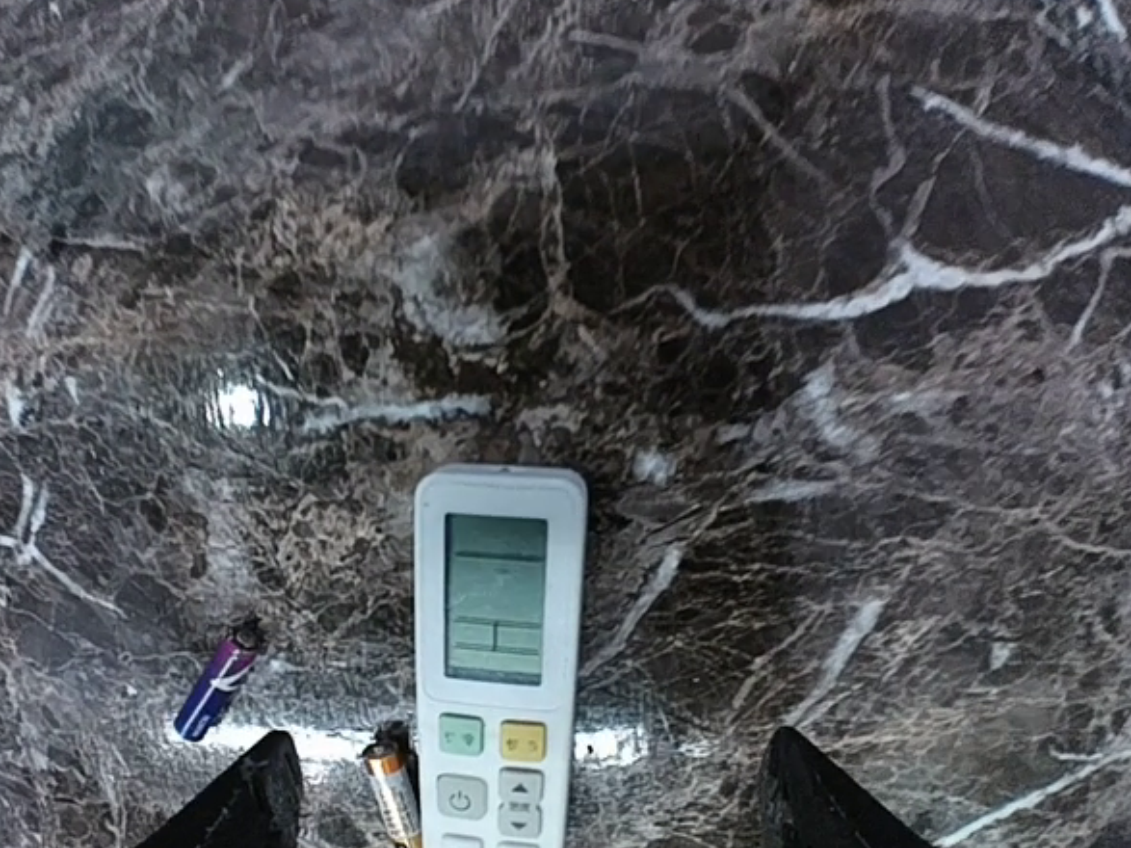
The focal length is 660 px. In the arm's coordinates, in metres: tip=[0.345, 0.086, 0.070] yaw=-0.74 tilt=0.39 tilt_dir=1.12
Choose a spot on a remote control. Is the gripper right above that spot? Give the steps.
Remote control: at (498, 687)
Spot straight below the gripper: (553, 664)
Error right in the image: about -0.012 m
Error up in the image: about -0.007 m
Image right, in the arm's axes = (cos(yaw), sin(yaw)) = (cos(-0.74), sin(-0.74)) = (0.738, -0.674)
Image up, in the arm's axes = (-sin(yaw), cos(yaw)) = (0.674, 0.738)
Move = error right * image right + error up * image up = -0.012 * (0.738, -0.674) + (-0.007) * (0.674, 0.738) = (-0.014, 0.003) m
Target = tip + move = (0.345, 0.086) + (-0.014, 0.003) = (0.331, 0.089) m
Length of the move = sqrt((-0.014)^2 + 0.003^2) = 0.014 m
Lined up (within 0.02 m)? 0.014 < 0.02, so yes
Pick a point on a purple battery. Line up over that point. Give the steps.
Purple battery: at (220, 679)
Spot straight below the gripper: (553, 664)
Error right in the image: about -0.091 m
Error up in the image: about -0.018 m
Image right, in the arm's axes = (cos(yaw), sin(yaw)) = (cos(-0.74), sin(-0.74)) = (0.738, -0.674)
Image up, in the arm's axes = (-sin(yaw), cos(yaw)) = (0.674, 0.738)
Move = error right * image right + error up * image up = -0.091 * (0.738, -0.674) + (-0.018) * (0.674, 0.738) = (-0.079, 0.048) m
Target = tip + move = (0.345, 0.086) + (-0.079, 0.048) = (0.266, 0.134) m
Length of the move = sqrt((-0.079)^2 + 0.048^2) = 0.092 m
Lined up before moving (within 0.02 m)? 0.092 >= 0.02, so no
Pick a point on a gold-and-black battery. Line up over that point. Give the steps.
Gold-and-black battery: at (394, 806)
Spot straight below the gripper: (553, 664)
Error right in the image: about -0.043 m
Error up in the image: about -0.052 m
Image right, in the arm's axes = (cos(yaw), sin(yaw)) = (cos(-0.74), sin(-0.74)) = (0.738, -0.674)
Image up, in the arm's axes = (-sin(yaw), cos(yaw)) = (0.674, 0.738)
Move = error right * image right + error up * image up = -0.043 * (0.738, -0.674) + (-0.052) * (0.674, 0.738) = (-0.067, -0.009) m
Target = tip + move = (0.345, 0.086) + (-0.067, -0.009) = (0.278, 0.077) m
Length of the move = sqrt((-0.067)^2 + (-0.009)^2) = 0.068 m
Lined up before moving (within 0.02 m)? 0.068 >= 0.02, so no
